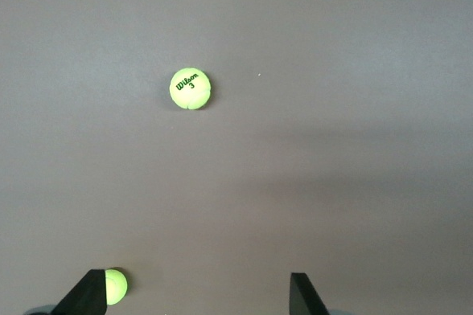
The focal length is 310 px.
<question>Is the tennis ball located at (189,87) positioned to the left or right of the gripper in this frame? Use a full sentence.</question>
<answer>The tennis ball located at (189,87) is positioned to the gripper's left.</answer>
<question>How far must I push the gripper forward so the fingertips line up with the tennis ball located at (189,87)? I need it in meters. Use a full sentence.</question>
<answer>Looking down the gripper's axis, the fingertips are behind the tennis ball located at (189,87) by 0.350 m.</answer>
